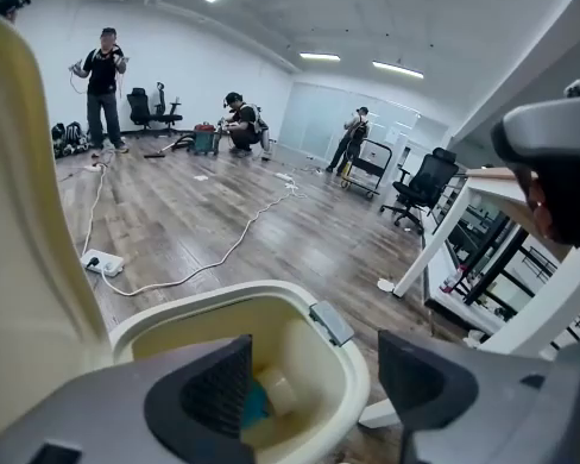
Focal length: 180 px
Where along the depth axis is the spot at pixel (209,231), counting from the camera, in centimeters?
104.6 cm.

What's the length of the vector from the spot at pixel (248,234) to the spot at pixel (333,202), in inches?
51.5 in.

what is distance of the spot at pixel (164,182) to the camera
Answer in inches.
58.1 in.

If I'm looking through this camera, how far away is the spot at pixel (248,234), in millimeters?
1113 mm.

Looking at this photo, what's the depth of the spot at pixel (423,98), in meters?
3.557 m.

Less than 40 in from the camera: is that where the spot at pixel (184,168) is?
No.

